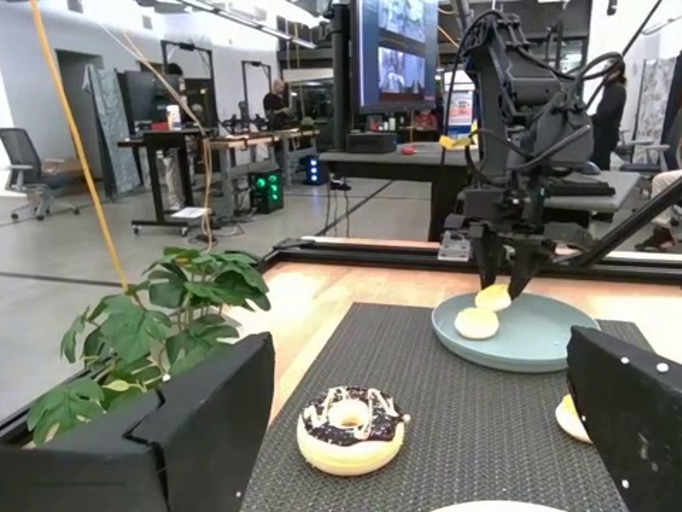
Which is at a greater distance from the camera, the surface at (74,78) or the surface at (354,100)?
surface at (74,78)
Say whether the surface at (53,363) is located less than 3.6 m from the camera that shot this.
Yep
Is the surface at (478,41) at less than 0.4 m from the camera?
Nope
